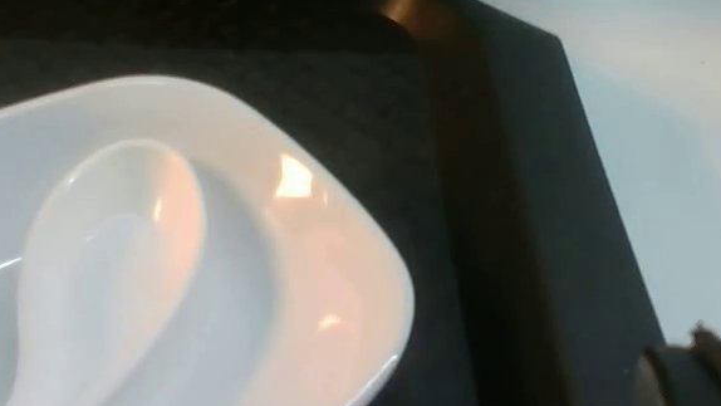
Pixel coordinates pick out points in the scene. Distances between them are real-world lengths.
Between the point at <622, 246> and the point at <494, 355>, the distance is 4.0 cm.
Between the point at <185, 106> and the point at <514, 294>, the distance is 9.5 cm.
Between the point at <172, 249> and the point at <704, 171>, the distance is 16.9 cm.
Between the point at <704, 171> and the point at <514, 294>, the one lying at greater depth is the point at <704, 171>.
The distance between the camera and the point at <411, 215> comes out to 30.4 cm.
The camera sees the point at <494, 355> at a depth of 26.5 cm.
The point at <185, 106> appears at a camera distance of 28.8 cm.
